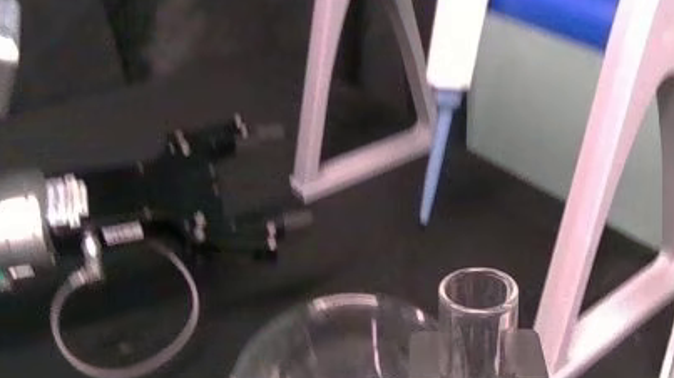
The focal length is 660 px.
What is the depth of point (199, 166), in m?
0.420
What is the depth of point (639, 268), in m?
0.506
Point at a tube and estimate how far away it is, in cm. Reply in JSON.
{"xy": [470, 375], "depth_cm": 14.3}
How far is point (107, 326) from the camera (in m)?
0.458
